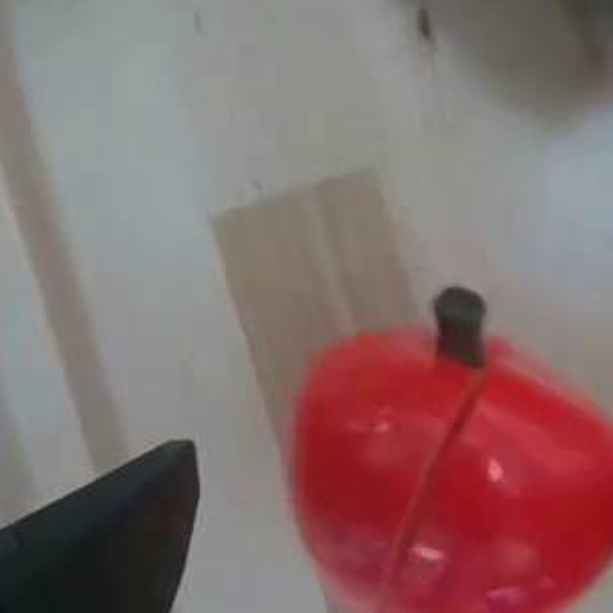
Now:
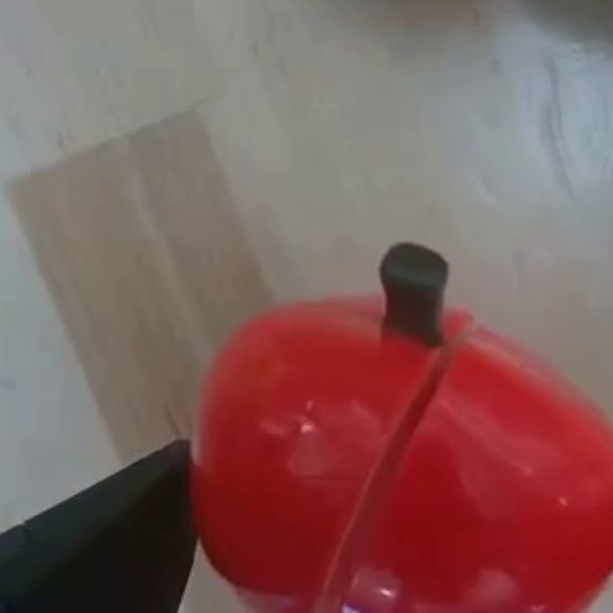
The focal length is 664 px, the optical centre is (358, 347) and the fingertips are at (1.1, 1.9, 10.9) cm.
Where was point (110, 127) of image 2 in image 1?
[300, 176]
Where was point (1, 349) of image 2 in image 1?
[189, 348]
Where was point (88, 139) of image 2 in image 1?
[281, 184]
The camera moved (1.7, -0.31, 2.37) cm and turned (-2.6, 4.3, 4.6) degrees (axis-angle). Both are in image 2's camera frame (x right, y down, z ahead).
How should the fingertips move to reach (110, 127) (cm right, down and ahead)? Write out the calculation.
In image 1: (300, 176)
Lens distortion: small
Without the rotation = (300, 176) rotated by (2.6, -4.3, -4.6) degrees = (233, 149)
Disparity in x = 233 - 110 = 123 px
Pixels from centre = 233 - 358 = -125 px
Depth = (focal length · move right - pixels from centre · move ahead) / disparity = (664 · 1.7 - (-125) · 2.37) / 123 = (1128.8 - (-296.25)) / 123 = 1425.05 / 123 = 11.6 cm
Right of the camera = (x - centre x) · depth / focal length = (110 - 358) · 11.6 / 664 = -4.3 cm
Down from the camera = (y - centre y) · depth / focal length = (127 - 347) · 11.6 / 664 = -3.8 cm
From the fingertips = (right, down, depth) - fingertips = (-4.3, -3.8, 11.6) - (1.1, 1.9, 10.9) = (-5.4, -5.7, 0.7) cm
Between the fingers? no
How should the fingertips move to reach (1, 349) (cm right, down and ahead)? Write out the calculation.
In image 1: (189, 348)
Lens distortion: small
Without the rotation = (189, 348) rotated by (2.6, -4.3, -4.6) degrees = (134, 333)
Disparity in x = 134 - 1 = 133 px
Pixels from centre = 134 - 358 = -224 px
Depth = (focal length · move right - pixels from centre · move ahead) / disparity = (664 · 1.7 - (-224) · 2.37) / 133 = (1128.8 - (-530.88)) / 133 = 1659.68 / 133 = 12.5 cm
Right of the camera = (x - centre x) · depth / focal length = (1 - 358) · 12.5 / 664 = -6.7 cm
Down from the camera = (y - centre y) · depth / focal length = (349 - 347) · 12.5 / 664 = 0.0 cm
From the fingertips = (right, down, depth) - fingertips = (-6.7, 0.0, 12.5) - (1.1, 1.9, 10.9) = (-7.8, -1.9, 1.6) cm
Between the fingers? no
